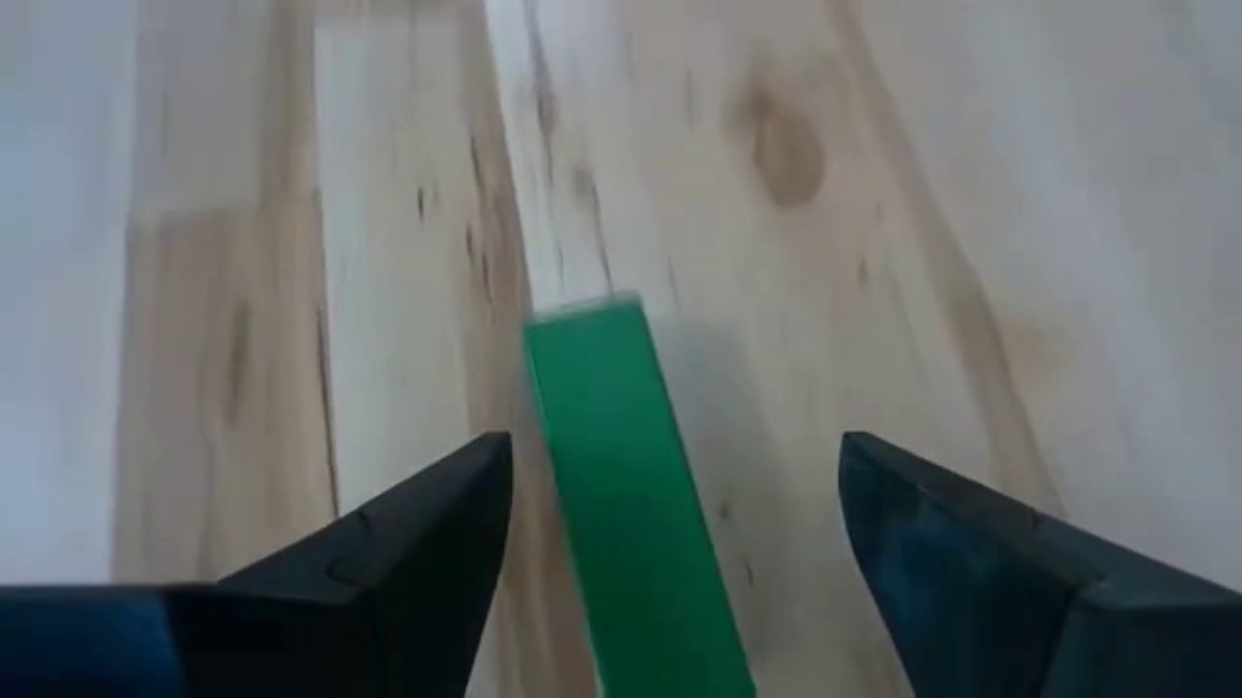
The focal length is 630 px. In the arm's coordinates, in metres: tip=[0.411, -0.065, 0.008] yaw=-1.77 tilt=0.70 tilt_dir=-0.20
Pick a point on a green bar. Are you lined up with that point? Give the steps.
Green bar: at (618, 508)
Where the gripper would land if it went straight down: (682, 466)
Error right in the image ≈ -0.011 m
Error up in the image ≈ -0.007 m
Image right, in the arm's axes = (cos(yaw), sin(yaw)) = (cos(-1.77), sin(-1.77)) = (-0.198, -0.980)
Image up, in the arm's axes = (-sin(yaw), cos(yaw)) = (0.980, -0.198)
Move = error right · image right + error up · image up = -0.011 · (-0.198, -0.980) + (-0.007) · (0.980, -0.198) = (-0.005, 0.012) m
Target = tip + move = (0.411, -0.065) + (-0.005, 0.012) = (0.406, -0.053) m
Distance to move = √((-0.005)² + 0.012²) = 0.013 m
Lined up (within 0.02 m)? 0.013 < 0.02, so yes
